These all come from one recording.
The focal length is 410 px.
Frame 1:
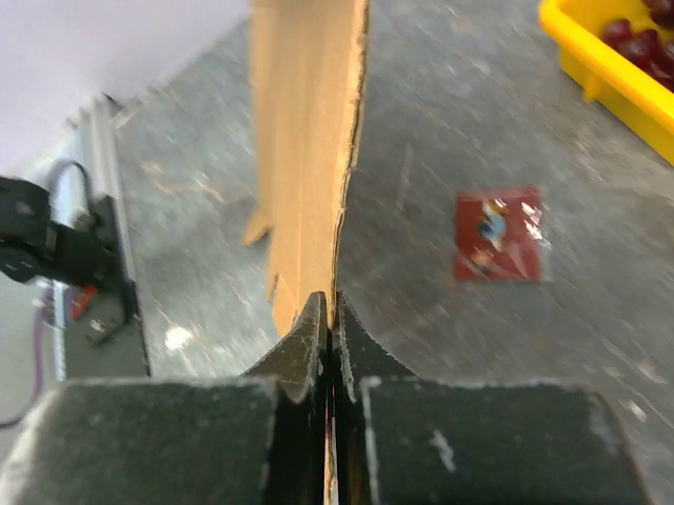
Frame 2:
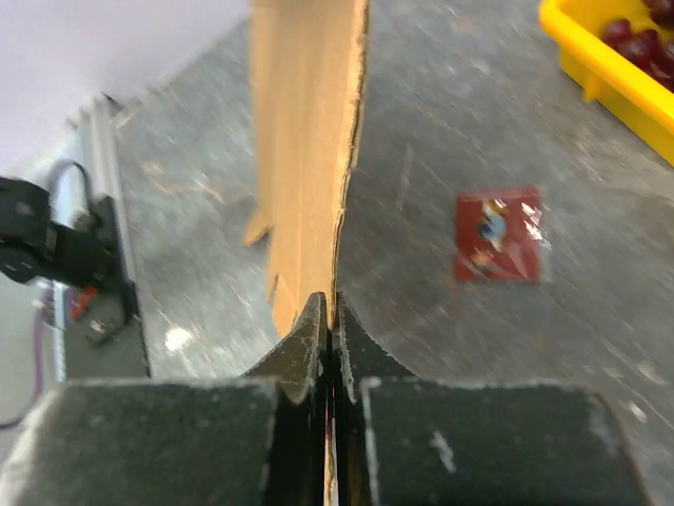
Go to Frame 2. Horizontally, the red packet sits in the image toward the right.
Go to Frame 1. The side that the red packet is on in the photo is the right.
